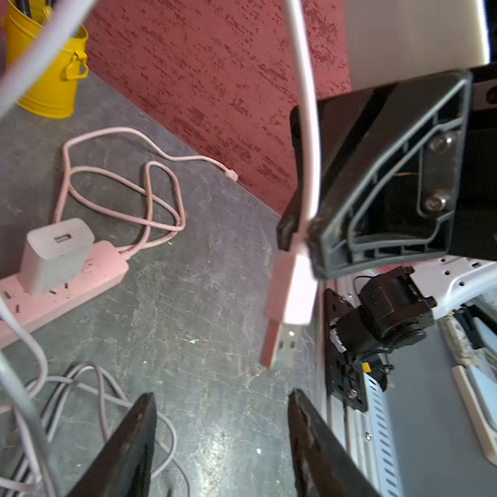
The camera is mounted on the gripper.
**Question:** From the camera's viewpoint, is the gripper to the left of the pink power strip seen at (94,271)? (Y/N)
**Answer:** N

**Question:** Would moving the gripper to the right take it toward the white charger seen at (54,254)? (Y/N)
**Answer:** N

